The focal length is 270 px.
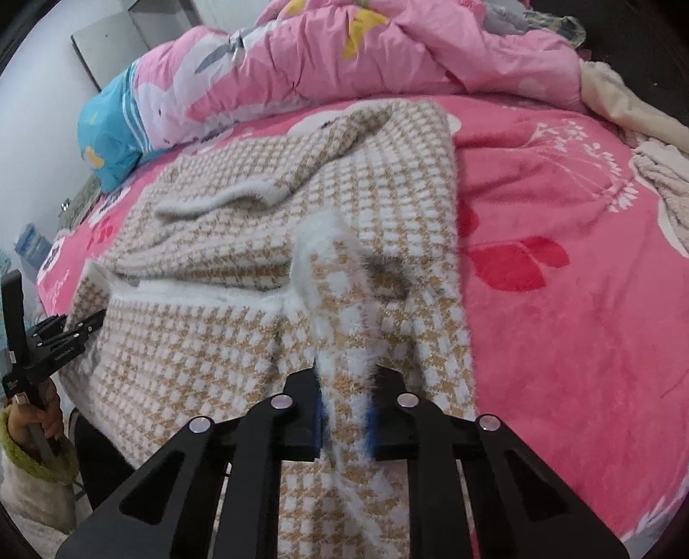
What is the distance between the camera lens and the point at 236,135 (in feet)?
1.476

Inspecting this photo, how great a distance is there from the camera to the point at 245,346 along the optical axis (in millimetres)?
152

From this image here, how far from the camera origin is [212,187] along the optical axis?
23.9 cm

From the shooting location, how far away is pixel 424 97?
34.9 cm

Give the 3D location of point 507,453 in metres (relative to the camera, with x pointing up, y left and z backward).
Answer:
(-0.048, -0.046, -0.053)

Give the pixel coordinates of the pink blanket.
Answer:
[585, 302]

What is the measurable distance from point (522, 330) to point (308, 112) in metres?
0.464

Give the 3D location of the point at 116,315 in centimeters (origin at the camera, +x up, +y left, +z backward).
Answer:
(-3.7, 24.4, -21.0)

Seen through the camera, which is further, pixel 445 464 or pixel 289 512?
pixel 289 512

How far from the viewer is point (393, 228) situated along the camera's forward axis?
0.154 metres

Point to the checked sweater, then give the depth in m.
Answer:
(240,346), 0.153 m

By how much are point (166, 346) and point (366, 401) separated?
16.3cm

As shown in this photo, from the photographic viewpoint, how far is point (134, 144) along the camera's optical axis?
518 mm

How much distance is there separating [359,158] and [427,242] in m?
0.109

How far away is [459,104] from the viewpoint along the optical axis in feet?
1.025

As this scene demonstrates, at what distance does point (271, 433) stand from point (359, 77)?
1.594 feet

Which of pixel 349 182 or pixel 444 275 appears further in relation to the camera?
pixel 349 182

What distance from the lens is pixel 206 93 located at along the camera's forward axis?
38.5 centimetres

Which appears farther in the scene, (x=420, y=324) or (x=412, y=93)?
(x=412, y=93)
